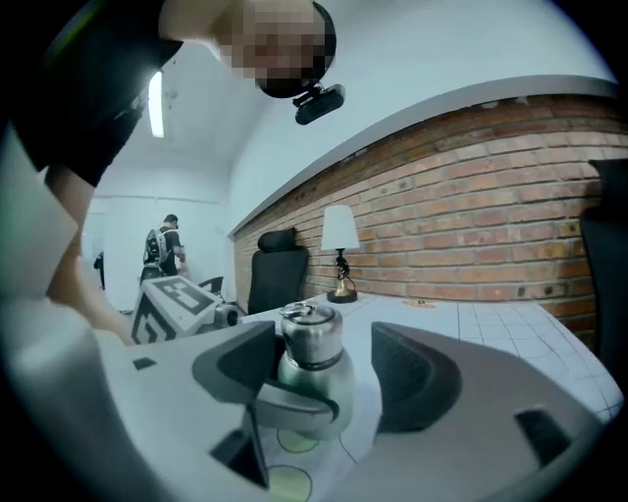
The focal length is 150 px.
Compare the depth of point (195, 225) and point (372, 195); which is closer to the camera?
Point (372, 195)

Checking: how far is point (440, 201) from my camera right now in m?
0.419 m

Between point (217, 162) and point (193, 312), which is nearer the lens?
Point (193, 312)

